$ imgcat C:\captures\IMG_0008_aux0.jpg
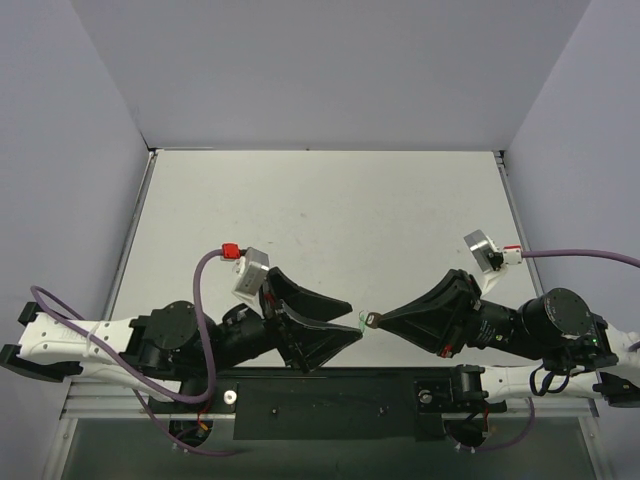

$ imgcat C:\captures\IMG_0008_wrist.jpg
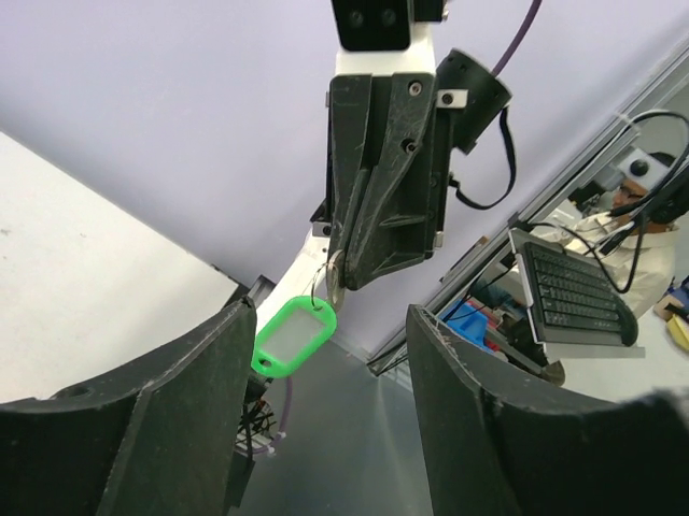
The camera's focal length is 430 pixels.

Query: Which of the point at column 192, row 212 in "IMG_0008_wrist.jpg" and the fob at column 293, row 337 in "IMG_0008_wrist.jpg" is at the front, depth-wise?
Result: Of the point at column 192, row 212 in "IMG_0008_wrist.jpg" and the fob at column 293, row 337 in "IMG_0008_wrist.jpg", the lower depth value goes to the fob at column 293, row 337 in "IMG_0008_wrist.jpg".
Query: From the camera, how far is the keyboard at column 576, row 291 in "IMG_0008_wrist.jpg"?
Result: The keyboard at column 576, row 291 in "IMG_0008_wrist.jpg" is at a depth of 68.0 centimetres.
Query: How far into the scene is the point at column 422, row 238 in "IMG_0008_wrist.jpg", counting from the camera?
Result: The range from the camera to the point at column 422, row 238 in "IMG_0008_wrist.jpg" is 23.5 centimetres.
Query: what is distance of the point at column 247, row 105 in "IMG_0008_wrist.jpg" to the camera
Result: The z-distance from the camera to the point at column 247, row 105 in "IMG_0008_wrist.jpg" is 68.5 centimetres.
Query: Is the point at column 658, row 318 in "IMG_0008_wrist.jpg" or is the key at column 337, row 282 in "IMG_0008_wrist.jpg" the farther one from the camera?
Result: Between the point at column 658, row 318 in "IMG_0008_wrist.jpg" and the key at column 337, row 282 in "IMG_0008_wrist.jpg", the one lying at greater depth is the point at column 658, row 318 in "IMG_0008_wrist.jpg".
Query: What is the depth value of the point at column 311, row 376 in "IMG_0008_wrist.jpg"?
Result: The estimated depth of the point at column 311, row 376 in "IMG_0008_wrist.jpg" from the camera is 75.2 centimetres.
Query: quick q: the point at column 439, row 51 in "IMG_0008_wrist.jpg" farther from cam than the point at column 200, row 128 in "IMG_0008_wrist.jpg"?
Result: No
